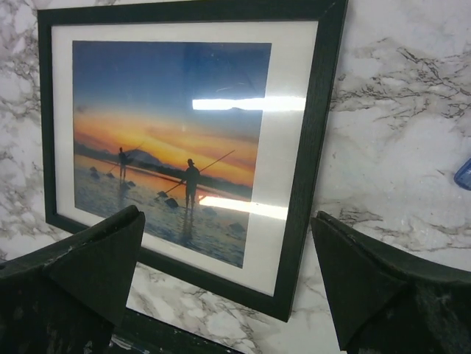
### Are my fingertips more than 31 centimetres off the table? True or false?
False.

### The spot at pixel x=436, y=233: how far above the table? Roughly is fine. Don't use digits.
Zero centimetres.

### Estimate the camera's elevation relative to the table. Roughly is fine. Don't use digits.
Thirty centimetres.

